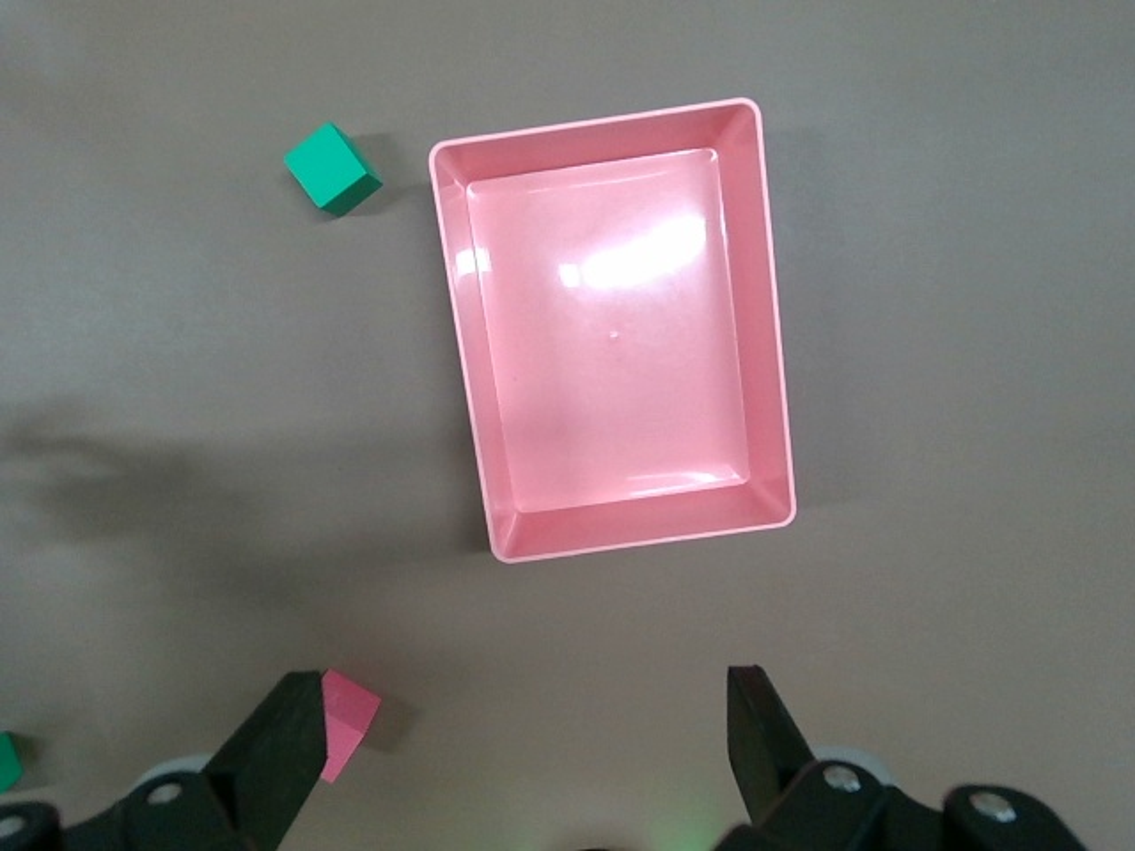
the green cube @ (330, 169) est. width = 5.2 centimetres
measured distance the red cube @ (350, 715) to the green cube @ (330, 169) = 48.4 centimetres
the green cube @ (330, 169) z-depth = 54.0 centimetres
